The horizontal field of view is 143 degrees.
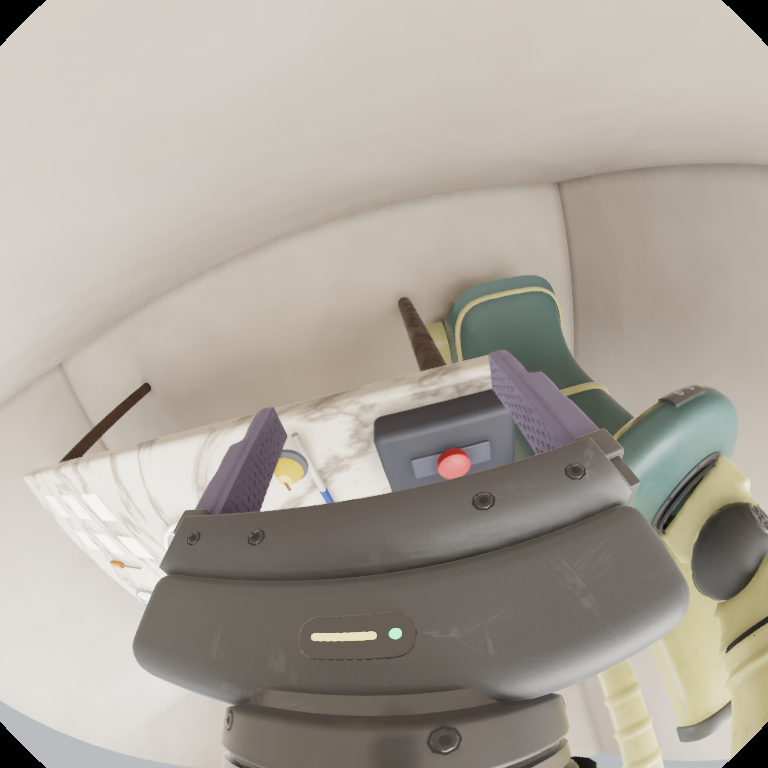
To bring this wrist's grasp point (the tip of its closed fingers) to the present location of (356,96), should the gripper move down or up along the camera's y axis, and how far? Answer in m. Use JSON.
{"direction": "up", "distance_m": 0.205}

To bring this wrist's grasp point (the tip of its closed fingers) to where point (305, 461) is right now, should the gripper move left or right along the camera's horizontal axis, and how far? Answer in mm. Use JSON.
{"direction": "left", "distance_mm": 86}

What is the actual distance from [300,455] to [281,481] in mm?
36

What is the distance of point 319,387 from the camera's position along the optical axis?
119.6 centimetres

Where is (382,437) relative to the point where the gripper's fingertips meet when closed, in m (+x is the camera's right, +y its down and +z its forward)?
(0.000, 0.050, 0.172)

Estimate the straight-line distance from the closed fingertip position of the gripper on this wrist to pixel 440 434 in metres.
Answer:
0.184

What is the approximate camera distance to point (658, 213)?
46.5 cm

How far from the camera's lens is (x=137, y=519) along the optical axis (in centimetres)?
47.9

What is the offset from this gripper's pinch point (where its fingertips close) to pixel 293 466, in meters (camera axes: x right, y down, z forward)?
(-0.096, 0.082, 0.162)

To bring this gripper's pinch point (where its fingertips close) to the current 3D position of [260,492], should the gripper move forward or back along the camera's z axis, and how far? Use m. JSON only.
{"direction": "back", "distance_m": 0.035}

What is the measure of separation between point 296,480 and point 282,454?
3.2 cm

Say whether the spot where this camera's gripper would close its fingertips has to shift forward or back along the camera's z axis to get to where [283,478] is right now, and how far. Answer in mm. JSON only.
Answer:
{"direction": "forward", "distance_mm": 154}

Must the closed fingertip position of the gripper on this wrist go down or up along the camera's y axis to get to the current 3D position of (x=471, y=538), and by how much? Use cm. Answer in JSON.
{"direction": "down", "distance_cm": 2.1}

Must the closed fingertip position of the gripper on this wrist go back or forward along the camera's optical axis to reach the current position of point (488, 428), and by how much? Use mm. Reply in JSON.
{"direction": "forward", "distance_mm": 167}

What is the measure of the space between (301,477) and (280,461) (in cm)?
3.1

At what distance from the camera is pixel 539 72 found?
117mm

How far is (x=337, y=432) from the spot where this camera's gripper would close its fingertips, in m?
0.236

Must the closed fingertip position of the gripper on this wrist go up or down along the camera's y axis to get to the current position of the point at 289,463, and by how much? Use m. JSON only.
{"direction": "down", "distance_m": 0.079}

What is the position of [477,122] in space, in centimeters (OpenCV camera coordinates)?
(9.9, -27.8, 23.4)

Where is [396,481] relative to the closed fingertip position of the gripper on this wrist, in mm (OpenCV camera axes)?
(16, 108, 196)
